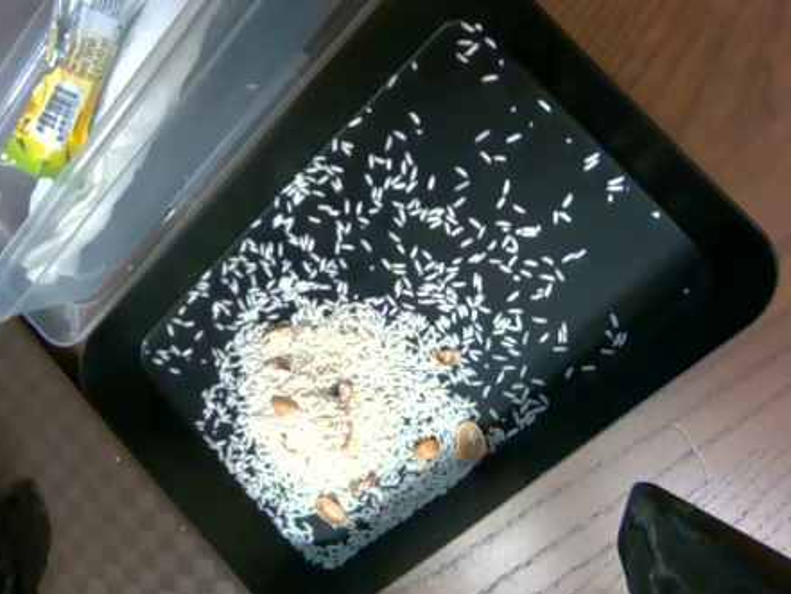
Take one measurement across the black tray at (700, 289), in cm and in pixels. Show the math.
True size ≈ 29.3 cm
Edge pixels: (175, 503), (631, 106)
Apparent size = √((631 − 175)² + (503 − 106)²) = 605 px
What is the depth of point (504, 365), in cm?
27.5
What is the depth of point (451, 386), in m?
0.283
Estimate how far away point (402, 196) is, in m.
0.278
